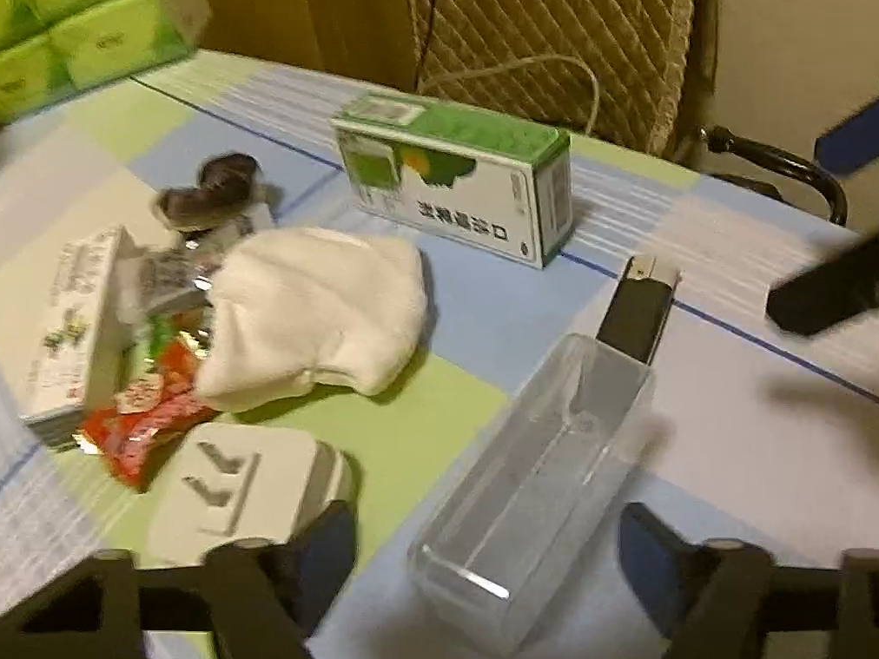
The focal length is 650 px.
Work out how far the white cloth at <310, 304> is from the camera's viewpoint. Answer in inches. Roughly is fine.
Depth: 9 in.

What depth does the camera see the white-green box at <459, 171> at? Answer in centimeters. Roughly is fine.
Roughly 27 cm from the viewpoint.

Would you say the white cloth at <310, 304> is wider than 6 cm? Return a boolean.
True

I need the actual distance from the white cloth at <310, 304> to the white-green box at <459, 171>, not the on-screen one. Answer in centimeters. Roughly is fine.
Roughly 9 cm in a straight line.

